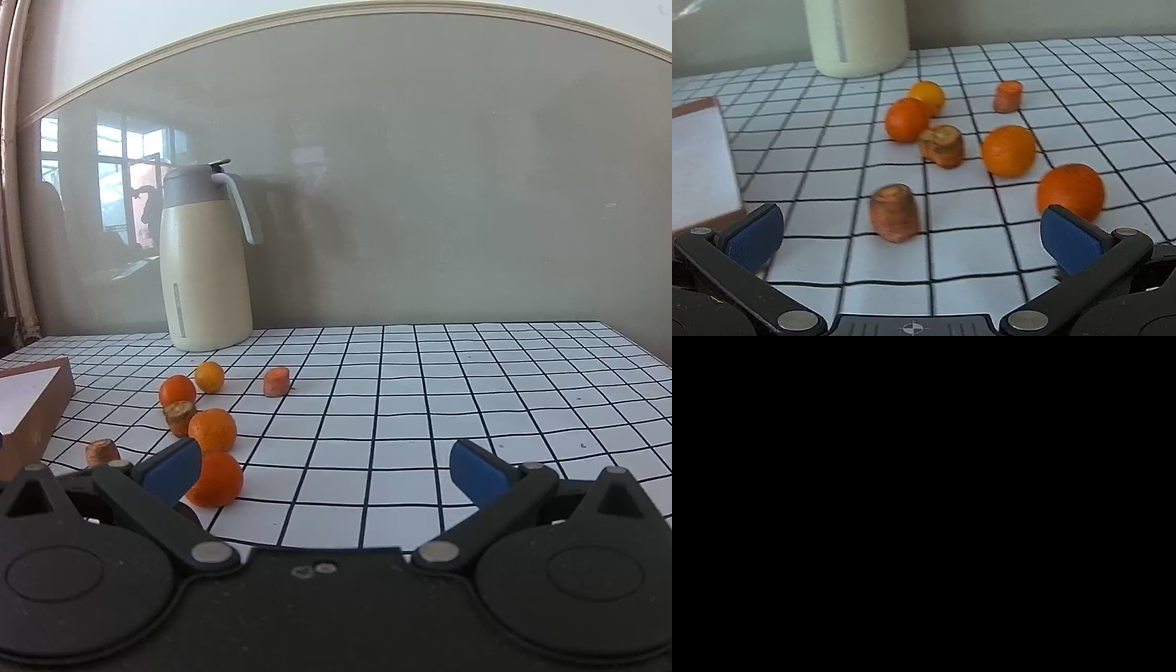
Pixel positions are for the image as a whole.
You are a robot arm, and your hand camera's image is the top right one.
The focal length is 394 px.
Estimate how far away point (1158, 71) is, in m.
0.433
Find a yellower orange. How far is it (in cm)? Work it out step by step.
Position in the image: (927, 96)
Edge pixels: (915, 83), (943, 108)
Size in pixels = sqrt((943 - 915)^2 + (108 - 83)^2) = 38 px
Actual size: about 3.6 cm
Distance = focal length * actual size / size in pixels = 394 * 3.6 / 38 = 37.3 cm
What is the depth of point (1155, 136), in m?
0.297
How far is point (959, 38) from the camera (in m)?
0.619
